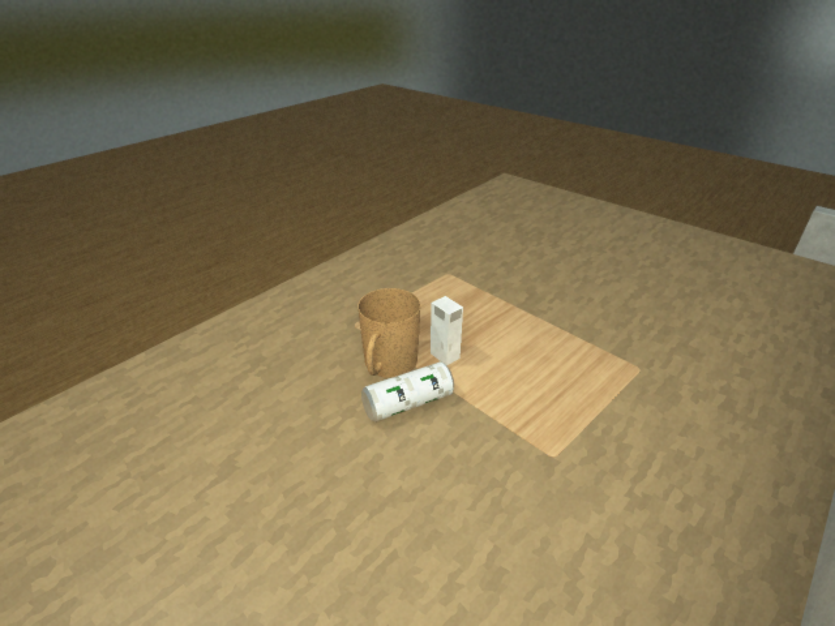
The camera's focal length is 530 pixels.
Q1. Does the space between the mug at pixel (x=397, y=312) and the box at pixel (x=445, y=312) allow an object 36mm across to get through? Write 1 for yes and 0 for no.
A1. 0

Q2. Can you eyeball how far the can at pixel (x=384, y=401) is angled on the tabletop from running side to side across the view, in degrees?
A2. 27

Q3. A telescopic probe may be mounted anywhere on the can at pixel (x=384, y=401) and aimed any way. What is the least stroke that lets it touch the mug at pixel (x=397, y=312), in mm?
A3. 22

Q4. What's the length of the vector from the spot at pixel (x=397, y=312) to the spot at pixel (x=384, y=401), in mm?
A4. 189

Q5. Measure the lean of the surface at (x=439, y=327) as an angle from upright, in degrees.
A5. 0

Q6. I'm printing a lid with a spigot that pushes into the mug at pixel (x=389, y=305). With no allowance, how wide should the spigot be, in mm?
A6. 96

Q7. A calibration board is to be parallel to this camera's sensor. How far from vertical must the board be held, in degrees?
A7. 35

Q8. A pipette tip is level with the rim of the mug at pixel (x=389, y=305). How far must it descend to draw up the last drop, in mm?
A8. 104

